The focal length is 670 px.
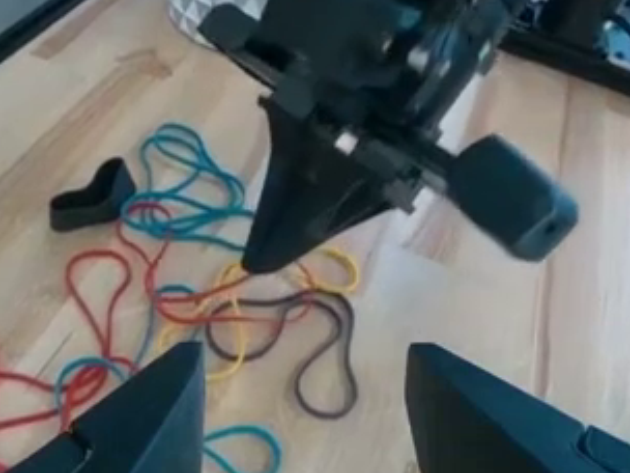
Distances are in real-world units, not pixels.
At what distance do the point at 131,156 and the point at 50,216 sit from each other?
0.075 metres

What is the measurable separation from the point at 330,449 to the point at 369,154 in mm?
130

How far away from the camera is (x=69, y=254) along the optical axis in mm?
337

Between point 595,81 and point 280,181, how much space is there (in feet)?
1.306

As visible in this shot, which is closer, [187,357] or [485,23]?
[187,357]

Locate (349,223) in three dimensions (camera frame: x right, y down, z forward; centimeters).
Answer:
(1.5, -0.6, 31.5)

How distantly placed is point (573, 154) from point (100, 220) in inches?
13.57

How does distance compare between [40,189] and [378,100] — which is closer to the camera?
[378,100]

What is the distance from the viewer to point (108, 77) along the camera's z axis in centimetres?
44.7

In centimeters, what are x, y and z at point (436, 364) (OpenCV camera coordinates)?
(1.7, 1.8, 9.8)

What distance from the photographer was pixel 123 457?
6.5 cm

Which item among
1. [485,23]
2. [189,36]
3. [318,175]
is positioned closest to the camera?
[485,23]

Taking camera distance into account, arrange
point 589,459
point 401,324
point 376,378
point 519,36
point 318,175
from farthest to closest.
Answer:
1. point 519,36
2. point 401,324
3. point 376,378
4. point 318,175
5. point 589,459

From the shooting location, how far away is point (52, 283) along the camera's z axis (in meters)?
0.322

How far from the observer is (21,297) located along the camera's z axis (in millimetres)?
312

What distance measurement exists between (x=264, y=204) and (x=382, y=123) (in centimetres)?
6.5

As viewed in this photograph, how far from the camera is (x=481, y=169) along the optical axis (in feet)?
0.860

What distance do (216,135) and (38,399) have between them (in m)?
0.209

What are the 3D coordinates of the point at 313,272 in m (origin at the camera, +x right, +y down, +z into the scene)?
(-0.001, 0.020, 0.369)

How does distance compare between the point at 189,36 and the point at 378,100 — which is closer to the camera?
the point at 378,100

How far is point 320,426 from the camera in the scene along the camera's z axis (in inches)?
12.02

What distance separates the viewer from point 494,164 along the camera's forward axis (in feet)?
0.858

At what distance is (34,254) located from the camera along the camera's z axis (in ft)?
1.087
